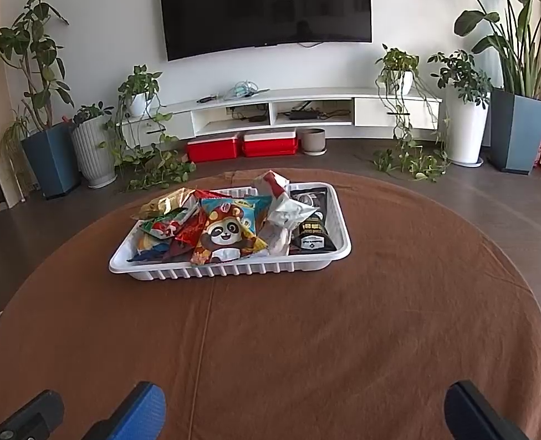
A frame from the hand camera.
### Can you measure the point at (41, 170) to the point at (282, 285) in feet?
8.7

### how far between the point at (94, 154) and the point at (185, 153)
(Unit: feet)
2.2

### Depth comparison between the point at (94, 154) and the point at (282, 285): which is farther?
point at (94, 154)

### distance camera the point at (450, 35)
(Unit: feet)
6.3

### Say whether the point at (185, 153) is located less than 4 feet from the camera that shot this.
no

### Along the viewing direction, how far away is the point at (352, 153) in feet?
7.3

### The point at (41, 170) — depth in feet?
7.3

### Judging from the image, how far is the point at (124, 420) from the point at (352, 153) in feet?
7.5

